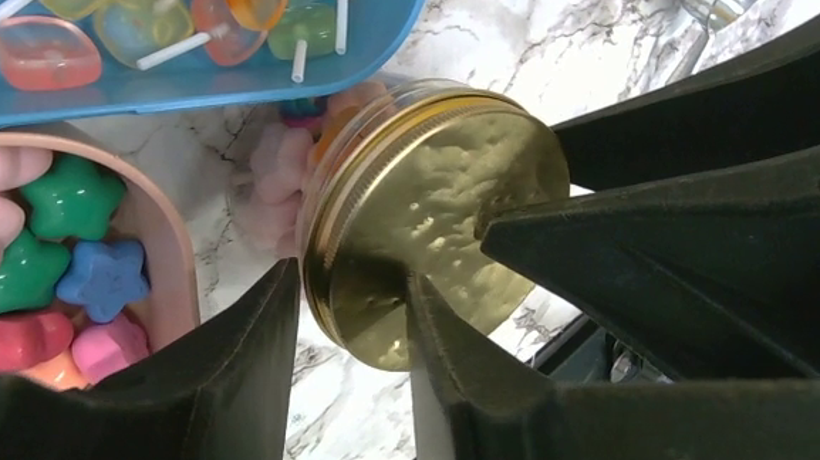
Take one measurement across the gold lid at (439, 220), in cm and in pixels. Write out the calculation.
True size ~ 7.8 cm
Edges: (344, 346), (523, 111)
Size in pixels = sqrt((523 - 344)**2 + (346 - 111)**2) = 295 px
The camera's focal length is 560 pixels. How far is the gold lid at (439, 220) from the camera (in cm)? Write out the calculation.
Depth = focal length * true size / size in pixels = 560 * 7.8 / 295 = 14.8 cm
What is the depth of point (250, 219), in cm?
19.2
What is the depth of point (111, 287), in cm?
14.9
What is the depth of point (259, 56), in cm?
15.7
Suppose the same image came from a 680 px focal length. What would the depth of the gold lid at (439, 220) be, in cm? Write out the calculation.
Depth = focal length * true size / size in pixels = 680 * 7.8 / 295 = 18.0 cm
